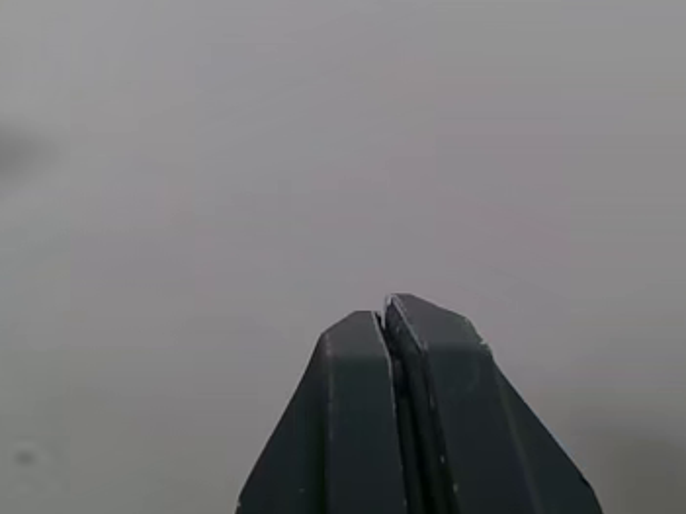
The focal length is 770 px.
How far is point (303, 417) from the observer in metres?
0.07

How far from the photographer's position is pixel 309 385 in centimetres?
7.5

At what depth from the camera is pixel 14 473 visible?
0.514 ft

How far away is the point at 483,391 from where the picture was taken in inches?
2.79

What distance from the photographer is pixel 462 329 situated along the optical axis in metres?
0.08

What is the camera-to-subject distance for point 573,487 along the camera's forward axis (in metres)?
0.07

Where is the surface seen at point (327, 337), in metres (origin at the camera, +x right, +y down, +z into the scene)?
(-0.002, 0.008, 0.081)

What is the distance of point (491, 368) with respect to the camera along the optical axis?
2.91 inches

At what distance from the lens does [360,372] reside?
73 millimetres

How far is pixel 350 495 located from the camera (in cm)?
6.1
